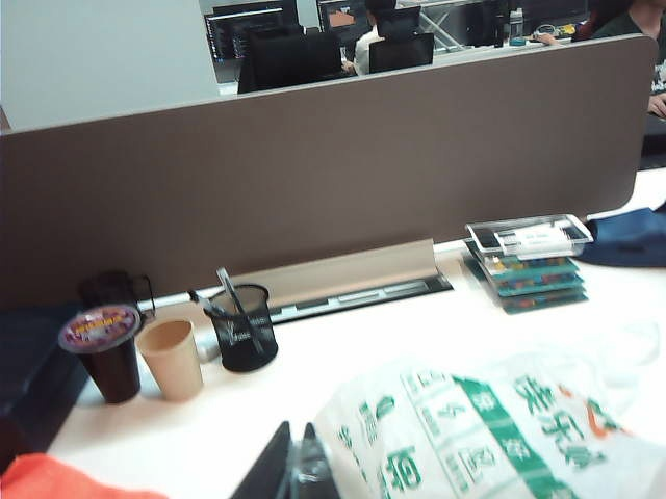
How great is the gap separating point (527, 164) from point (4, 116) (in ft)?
6.00

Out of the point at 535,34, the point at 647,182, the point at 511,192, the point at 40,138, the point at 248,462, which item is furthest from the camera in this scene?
the point at 535,34

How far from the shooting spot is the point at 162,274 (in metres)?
0.82

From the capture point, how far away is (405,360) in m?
0.46

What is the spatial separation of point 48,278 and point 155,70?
5.310 ft

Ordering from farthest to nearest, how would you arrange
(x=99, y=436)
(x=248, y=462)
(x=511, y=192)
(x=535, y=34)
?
(x=535, y=34) → (x=511, y=192) → (x=99, y=436) → (x=248, y=462)

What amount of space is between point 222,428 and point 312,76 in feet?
5.32

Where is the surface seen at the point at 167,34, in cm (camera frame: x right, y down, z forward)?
(-78.2, -96.6, 212.3)

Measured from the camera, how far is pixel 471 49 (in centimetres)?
398.8

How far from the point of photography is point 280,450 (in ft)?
0.28

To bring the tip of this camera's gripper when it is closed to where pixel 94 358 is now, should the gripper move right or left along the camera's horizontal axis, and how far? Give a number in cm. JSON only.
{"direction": "left", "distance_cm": 29.6}

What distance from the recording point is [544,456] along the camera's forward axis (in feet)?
1.06

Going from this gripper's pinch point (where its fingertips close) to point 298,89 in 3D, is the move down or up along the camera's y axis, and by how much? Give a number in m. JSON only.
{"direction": "up", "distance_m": 0.284}

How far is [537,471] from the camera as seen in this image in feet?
1.02

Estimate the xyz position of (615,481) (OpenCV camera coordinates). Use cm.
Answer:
(17.1, 14.5, 29.5)

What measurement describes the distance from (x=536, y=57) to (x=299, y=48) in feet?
4.21

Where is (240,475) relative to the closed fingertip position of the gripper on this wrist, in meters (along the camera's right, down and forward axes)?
(-0.101, 0.208, 0.424)

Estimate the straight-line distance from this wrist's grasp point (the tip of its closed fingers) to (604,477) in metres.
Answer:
0.29

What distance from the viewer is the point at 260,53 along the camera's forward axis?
1789 mm

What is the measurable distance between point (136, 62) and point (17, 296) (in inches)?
62.39

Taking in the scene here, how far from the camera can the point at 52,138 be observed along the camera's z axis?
69.2 centimetres

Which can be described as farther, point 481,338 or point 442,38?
point 442,38

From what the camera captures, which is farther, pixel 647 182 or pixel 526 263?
pixel 647 182

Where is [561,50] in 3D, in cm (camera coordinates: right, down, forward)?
(35.4, -32.4, 76.6)

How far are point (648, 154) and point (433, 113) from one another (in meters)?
0.79

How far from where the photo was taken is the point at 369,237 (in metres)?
0.86

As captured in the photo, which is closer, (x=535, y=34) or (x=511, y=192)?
(x=511, y=192)
